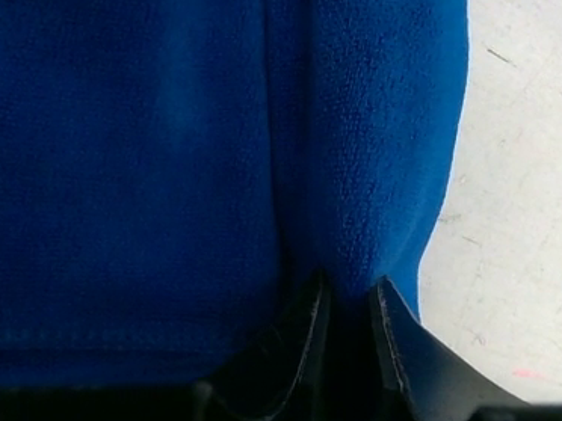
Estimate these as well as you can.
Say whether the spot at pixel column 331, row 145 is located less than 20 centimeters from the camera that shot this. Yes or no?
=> Yes.
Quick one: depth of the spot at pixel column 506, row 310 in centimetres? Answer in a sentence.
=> It's roughly 20.6 centimeters from the lens.
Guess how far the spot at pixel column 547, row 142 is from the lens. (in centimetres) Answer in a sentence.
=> The spot at pixel column 547, row 142 sits about 20.5 centimeters away.
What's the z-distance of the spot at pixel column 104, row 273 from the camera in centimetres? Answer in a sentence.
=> That's 15.5 centimeters.
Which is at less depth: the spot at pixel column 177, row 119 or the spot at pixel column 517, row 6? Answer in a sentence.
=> The spot at pixel column 177, row 119 is closer.
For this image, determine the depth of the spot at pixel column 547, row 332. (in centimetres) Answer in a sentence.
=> The spot at pixel column 547, row 332 sits about 21.4 centimeters away.
